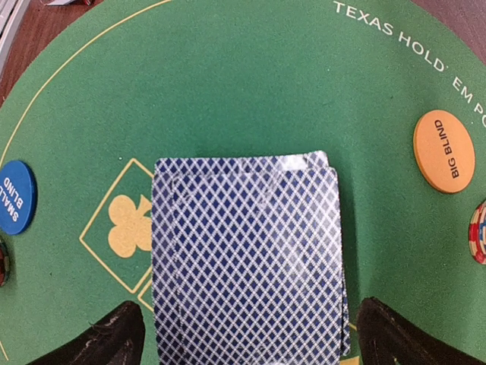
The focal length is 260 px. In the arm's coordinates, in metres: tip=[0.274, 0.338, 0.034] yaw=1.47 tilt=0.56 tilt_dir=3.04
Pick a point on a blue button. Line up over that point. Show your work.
Blue button: at (23, 214)
Going straight down, the gripper lands at: (250, 319)
Error right in the image ~ -0.139 m
Error up in the image ~ 0.039 m
Image right, in the arm's axes = (cos(yaw), sin(yaw)) = (cos(1.47), sin(1.47)) = (0.101, 0.995)
Image up, in the arm's axes = (-sin(yaw), cos(yaw)) = (-0.995, 0.101)
Move = error right * image right + error up * image up = -0.139 * (0.101, 0.995) + 0.039 * (-0.995, 0.101) = (-0.053, -0.134) m
Goal = tip + move = (0.274, 0.338) + (-0.053, -0.134) = (0.221, 0.204) m
Distance to move = sqrt((-0.053)**2 + (-0.134)**2) = 0.144 m
Lined up before moving (within 0.02 m)? 0.144 >= 0.02, so no
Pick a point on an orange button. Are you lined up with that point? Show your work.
Orange button: at (443, 144)
Going straight down, the gripper lands at: (250, 319)
Error right in the image ~ 0.111 m
Error up in the image ~ 0.076 m
Image right, in the arm's axes = (cos(yaw), sin(yaw)) = (cos(1.47), sin(1.47)) = (0.101, 0.995)
Image up, in the arm's axes = (-sin(yaw), cos(yaw)) = (-0.995, 0.101)
Move = error right * image right + error up * image up = 0.111 * (0.101, 0.995) + 0.076 * (-0.995, 0.101) = (-0.064, 0.118) m
Goal = tip + move = (0.274, 0.338) + (-0.064, 0.118) = (0.210, 0.456) m
Distance to move = sqrt((-0.064)**2 + 0.118**2) = 0.134 m
Lined up (within 0.02 m)? 0.134 >= 0.02, so no
